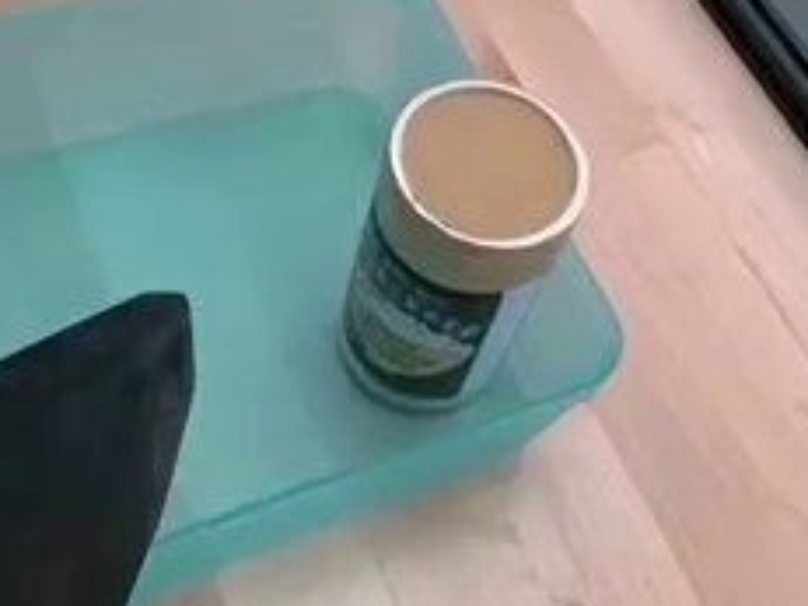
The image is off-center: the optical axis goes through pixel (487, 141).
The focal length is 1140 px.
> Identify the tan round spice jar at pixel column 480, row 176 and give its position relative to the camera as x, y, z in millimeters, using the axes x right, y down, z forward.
(-4, 10, 317)
